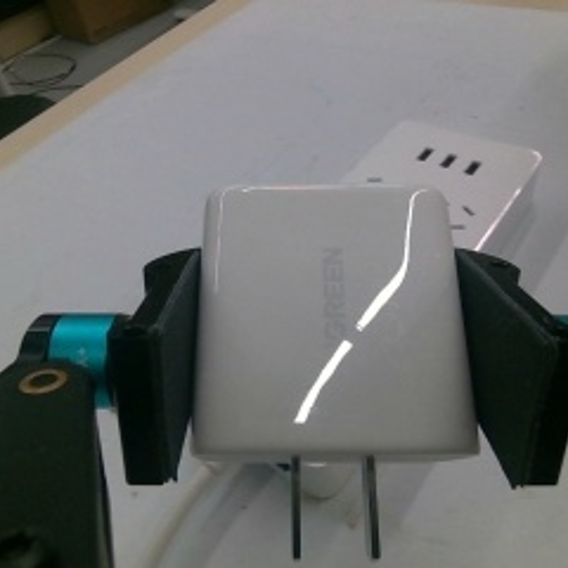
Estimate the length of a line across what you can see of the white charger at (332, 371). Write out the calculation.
Physical size ~ 4.7 cm
Edge pixels: (197, 371), (467, 371)
Apparent size = 467 - 197 = 270 px
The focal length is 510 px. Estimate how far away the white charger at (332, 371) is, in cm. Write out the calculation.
Depth = focal length * physical size / apparent size = 510 * 4.7 / 270 = 8.9 cm
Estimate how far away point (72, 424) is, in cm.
6.3
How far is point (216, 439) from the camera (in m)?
0.09
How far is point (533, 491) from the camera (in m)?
0.19
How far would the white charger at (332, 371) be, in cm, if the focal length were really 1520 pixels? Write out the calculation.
Depth = focal length * physical size / apparent size = 1520 * 4.7 / 270 = 26.5 cm
